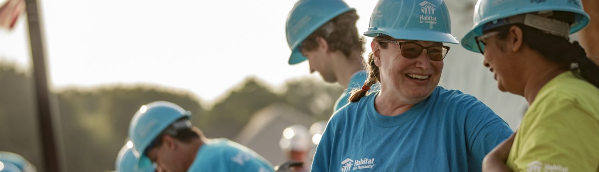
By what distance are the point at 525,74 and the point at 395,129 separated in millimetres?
771

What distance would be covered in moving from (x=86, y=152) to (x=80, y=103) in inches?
353

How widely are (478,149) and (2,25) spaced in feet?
27.4

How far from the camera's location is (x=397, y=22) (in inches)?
127

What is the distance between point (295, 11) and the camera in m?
4.70

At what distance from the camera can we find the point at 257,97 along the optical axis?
6429 cm

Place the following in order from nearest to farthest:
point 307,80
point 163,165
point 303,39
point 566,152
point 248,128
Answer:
1. point 566,152
2. point 303,39
3. point 163,165
4. point 248,128
5. point 307,80

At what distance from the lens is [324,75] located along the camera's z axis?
179 inches

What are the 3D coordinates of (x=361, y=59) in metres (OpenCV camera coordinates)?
(0.34, -0.15, 4.54)

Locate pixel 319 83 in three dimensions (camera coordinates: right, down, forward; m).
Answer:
(1.77, -0.25, 71.49)

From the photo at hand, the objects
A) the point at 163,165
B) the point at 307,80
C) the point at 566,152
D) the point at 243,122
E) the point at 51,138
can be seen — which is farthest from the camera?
the point at 307,80

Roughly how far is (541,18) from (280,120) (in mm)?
35934

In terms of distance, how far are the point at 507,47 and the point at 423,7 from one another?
0.74 m

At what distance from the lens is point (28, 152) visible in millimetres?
43823

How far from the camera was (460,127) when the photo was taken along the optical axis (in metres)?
3.03

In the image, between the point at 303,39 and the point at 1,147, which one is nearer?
the point at 303,39

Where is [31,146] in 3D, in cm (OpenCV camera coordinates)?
(-1443, 327, 4432)

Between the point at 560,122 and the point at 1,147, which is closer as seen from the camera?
the point at 560,122

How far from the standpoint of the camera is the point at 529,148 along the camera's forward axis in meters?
2.28

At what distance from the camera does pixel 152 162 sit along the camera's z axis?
6.36m

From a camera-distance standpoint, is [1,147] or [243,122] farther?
[243,122]

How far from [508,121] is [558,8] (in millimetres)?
4030

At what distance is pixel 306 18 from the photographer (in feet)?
15.2
